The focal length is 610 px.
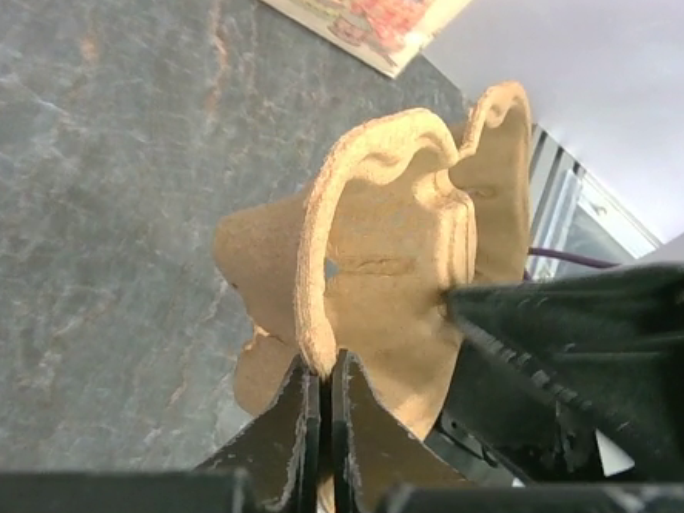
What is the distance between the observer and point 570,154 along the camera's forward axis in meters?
0.757

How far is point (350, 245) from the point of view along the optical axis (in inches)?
7.73

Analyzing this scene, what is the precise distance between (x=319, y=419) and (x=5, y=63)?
0.437m

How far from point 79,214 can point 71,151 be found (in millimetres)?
49

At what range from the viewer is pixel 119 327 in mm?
415

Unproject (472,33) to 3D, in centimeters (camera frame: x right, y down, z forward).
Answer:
(14.4, -24.8, 68.6)

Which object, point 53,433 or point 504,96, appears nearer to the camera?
point 504,96

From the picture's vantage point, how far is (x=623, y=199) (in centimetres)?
77.7

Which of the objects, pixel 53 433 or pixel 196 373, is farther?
pixel 196 373

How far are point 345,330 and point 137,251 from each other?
0.952 ft

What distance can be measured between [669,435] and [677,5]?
54.7 centimetres

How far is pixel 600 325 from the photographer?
19.0 cm

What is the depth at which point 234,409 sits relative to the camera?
437mm

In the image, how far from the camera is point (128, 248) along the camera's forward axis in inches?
17.18

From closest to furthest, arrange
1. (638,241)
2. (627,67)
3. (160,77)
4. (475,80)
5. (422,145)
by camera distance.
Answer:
(422,145)
(160,77)
(627,67)
(475,80)
(638,241)

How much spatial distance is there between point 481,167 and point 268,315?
105 mm

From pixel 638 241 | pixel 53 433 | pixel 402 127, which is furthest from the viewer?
pixel 638 241

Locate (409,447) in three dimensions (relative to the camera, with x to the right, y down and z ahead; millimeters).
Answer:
(10, 28, 87)

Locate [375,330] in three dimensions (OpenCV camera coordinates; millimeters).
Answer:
(11, 24, 197)

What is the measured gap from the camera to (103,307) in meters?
0.414

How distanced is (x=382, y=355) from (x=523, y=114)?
11.1 cm

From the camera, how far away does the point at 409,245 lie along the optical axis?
19.8 cm

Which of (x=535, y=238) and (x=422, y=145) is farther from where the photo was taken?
(x=535, y=238)
